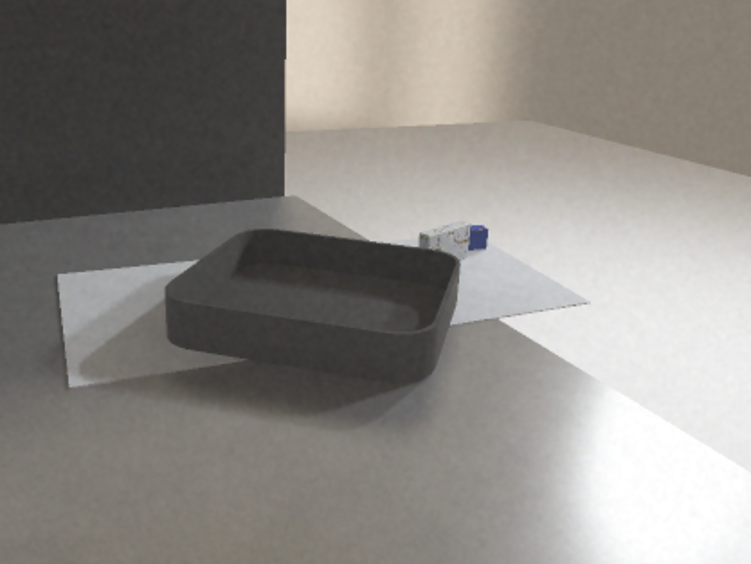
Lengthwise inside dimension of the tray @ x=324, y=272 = 0.255 m
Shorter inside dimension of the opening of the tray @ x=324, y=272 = 0.219 m
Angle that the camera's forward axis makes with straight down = 68 deg
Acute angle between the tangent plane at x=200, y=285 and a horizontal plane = 89 deg
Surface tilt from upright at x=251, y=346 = 0 deg
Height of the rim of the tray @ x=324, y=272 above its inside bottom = 0.043 m
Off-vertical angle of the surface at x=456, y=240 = 0 deg
